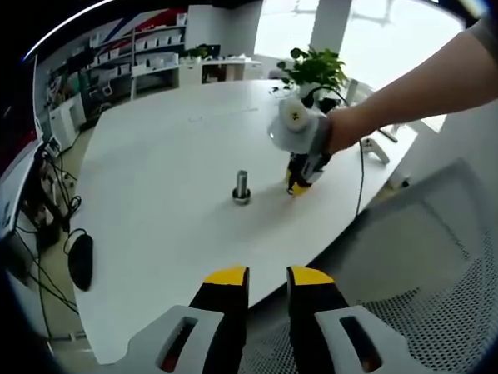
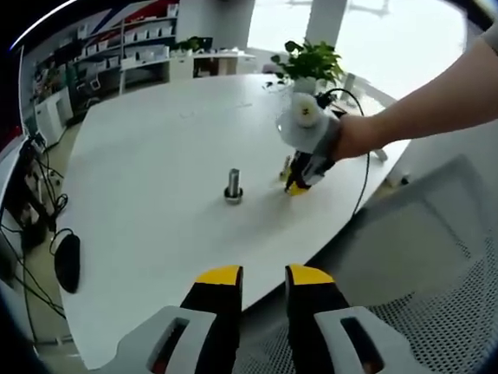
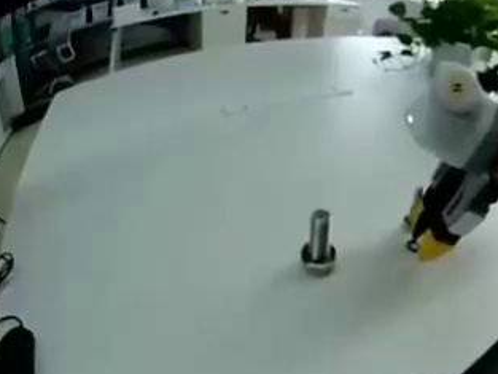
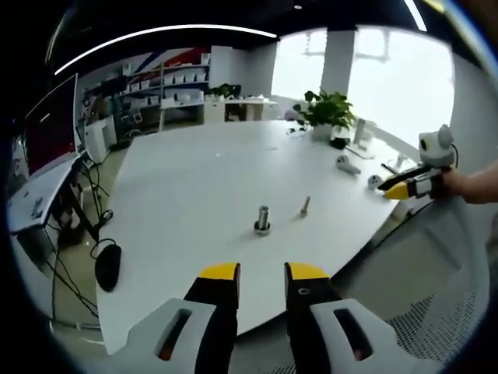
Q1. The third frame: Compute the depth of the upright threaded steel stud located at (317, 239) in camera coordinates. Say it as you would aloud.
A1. twelve inches

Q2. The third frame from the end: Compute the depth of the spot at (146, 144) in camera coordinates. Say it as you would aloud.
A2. eighteen inches

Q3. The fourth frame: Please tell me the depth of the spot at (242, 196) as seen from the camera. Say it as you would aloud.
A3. eighteen inches

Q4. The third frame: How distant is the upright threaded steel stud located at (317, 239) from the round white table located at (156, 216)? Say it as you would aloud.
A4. nine inches

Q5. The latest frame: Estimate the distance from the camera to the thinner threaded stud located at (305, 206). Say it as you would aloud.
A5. fifteen inches

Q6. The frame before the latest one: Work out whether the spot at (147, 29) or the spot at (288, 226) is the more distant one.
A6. the spot at (147, 29)

